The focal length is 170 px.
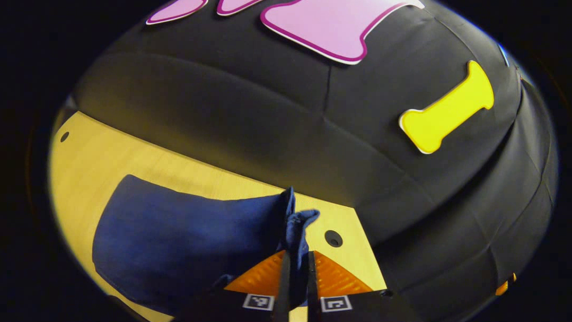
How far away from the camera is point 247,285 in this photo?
69 millimetres

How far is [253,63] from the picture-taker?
207 mm

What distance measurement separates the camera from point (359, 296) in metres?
0.049

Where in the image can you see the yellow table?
(102,156)

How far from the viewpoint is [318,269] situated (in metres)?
0.090

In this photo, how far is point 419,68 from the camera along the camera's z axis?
0.194 meters

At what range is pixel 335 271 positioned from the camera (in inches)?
3.33

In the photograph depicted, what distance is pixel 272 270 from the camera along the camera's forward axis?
0.291ft

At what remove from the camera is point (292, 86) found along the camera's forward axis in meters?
0.237
